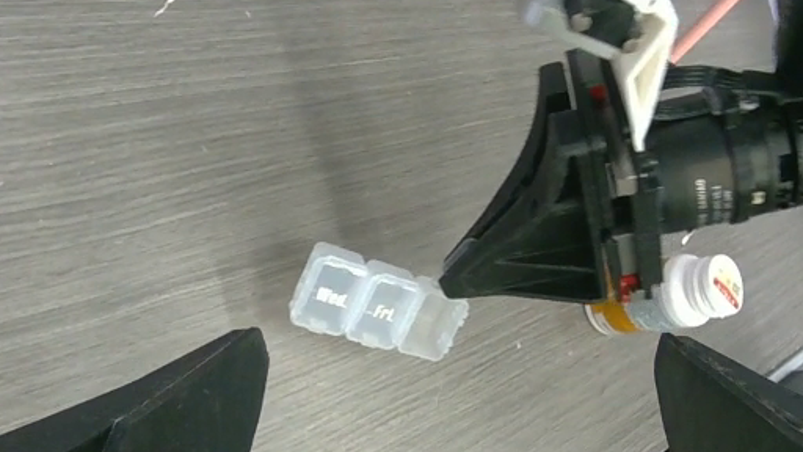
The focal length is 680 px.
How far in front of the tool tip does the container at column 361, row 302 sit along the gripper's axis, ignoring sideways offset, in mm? around 119 millimetres
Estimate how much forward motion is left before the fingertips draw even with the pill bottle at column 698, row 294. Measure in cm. around 17.9 centimetres
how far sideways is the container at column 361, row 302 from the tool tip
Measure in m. 0.051 metres left
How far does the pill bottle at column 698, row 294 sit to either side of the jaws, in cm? 15.0 centimetres right
